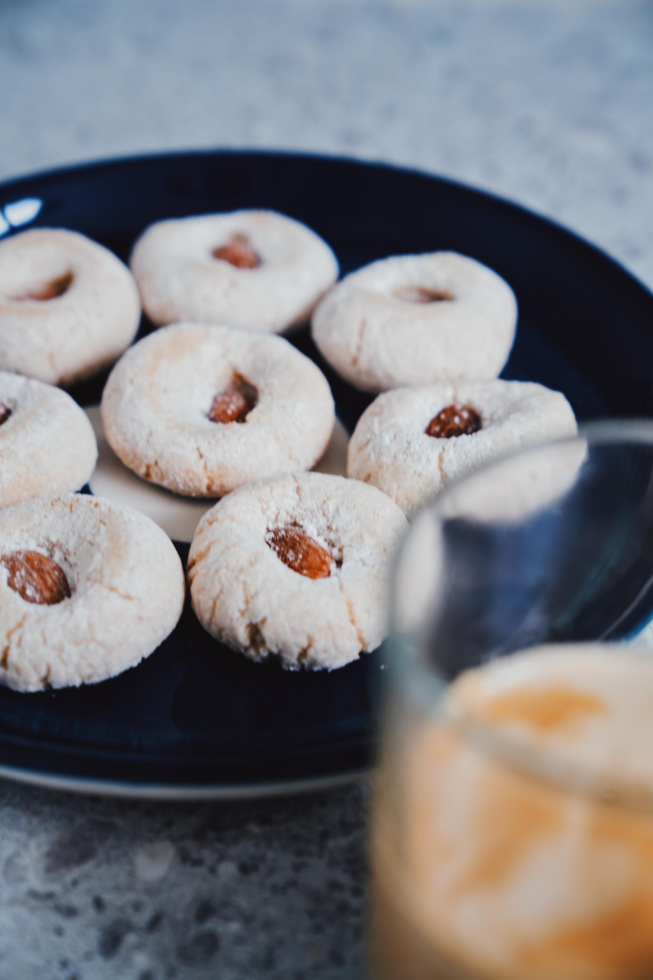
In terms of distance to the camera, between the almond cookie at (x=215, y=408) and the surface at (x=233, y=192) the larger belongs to the surface at (x=233, y=192).
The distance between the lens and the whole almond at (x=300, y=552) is 28 centimeters.
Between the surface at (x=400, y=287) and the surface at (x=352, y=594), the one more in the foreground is the surface at (x=352, y=594).
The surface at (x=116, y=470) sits 32 centimeters from the camera.
